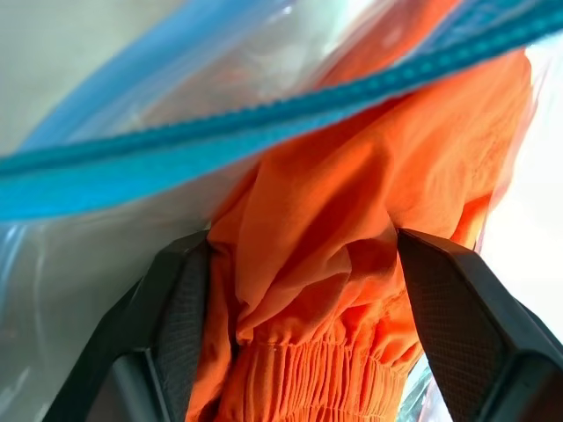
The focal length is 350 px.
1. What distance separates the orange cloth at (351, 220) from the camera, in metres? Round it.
roughly 0.08 m
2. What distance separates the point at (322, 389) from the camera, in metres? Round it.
roughly 0.11 m
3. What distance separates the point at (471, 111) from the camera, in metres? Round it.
roughly 0.10 m
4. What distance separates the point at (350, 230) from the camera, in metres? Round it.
roughly 0.08 m
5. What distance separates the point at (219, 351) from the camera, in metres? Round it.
roughly 0.09 m
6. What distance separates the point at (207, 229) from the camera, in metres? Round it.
roughly 0.09 m
